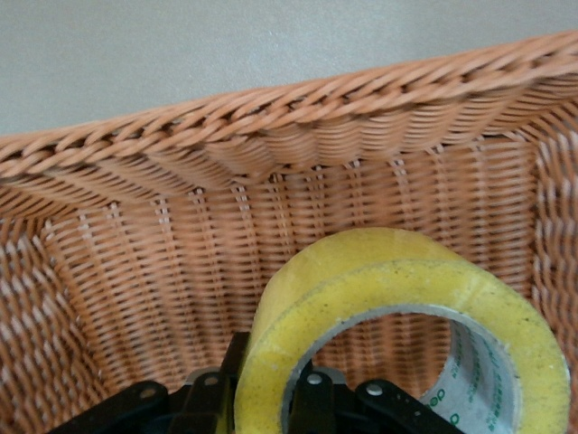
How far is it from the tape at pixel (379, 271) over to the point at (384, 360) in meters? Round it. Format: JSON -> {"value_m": 0.14}
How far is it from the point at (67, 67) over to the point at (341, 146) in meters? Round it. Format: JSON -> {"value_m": 0.15}
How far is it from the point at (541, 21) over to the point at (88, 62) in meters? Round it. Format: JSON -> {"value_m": 0.23}
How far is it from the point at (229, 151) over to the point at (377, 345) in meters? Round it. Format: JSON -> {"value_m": 0.15}
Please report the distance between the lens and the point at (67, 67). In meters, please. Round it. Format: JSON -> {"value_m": 0.18}
